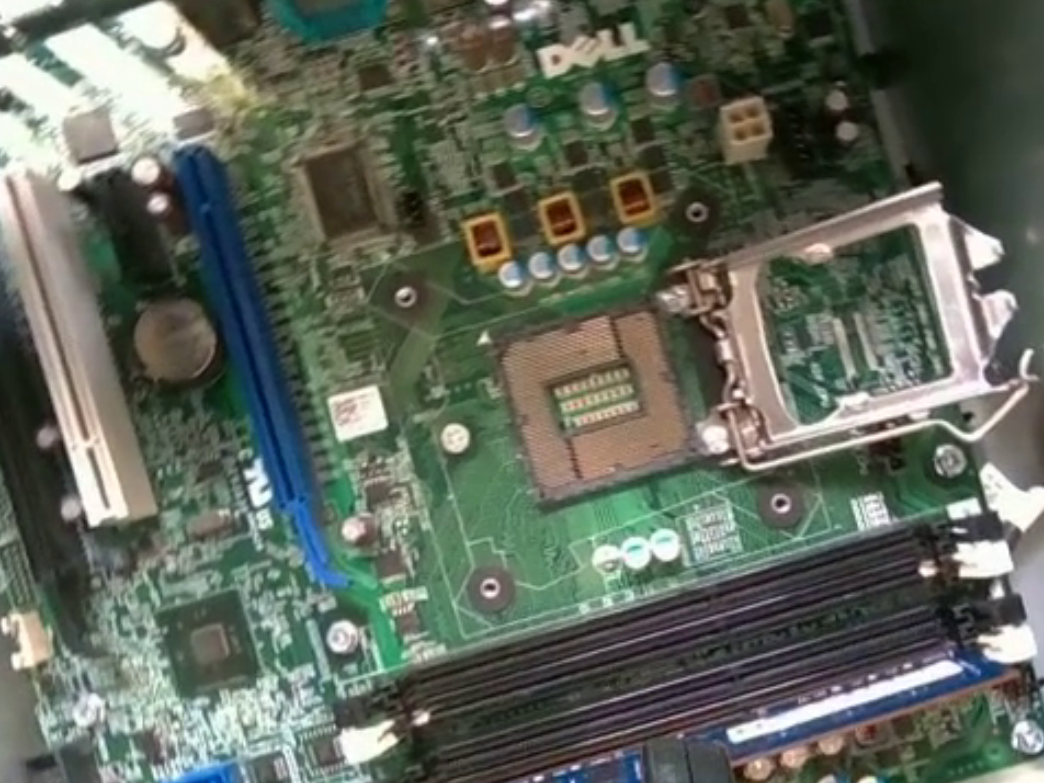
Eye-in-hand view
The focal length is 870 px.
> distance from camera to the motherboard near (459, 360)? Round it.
0.22m
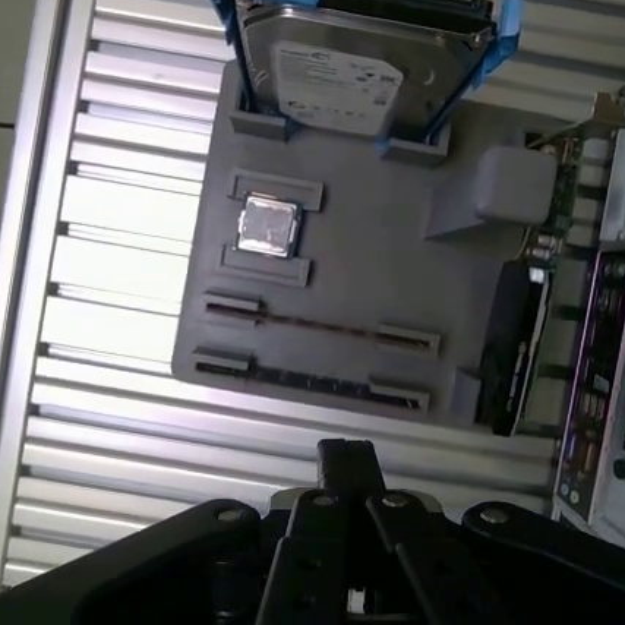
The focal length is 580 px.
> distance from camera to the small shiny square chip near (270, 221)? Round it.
0.35m
